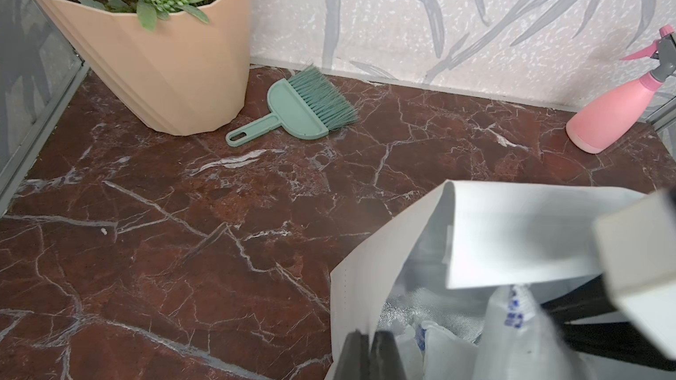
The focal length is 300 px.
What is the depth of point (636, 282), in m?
0.075
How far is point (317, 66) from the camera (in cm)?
56.6
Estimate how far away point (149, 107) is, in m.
0.345
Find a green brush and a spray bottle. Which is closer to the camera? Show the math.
Green brush: at (308, 106), depth ≈ 47.5 cm
Spray bottle: at (612, 113), depth ≈ 53.8 cm
Comparison: 47.5 < 53.8
Closer: green brush
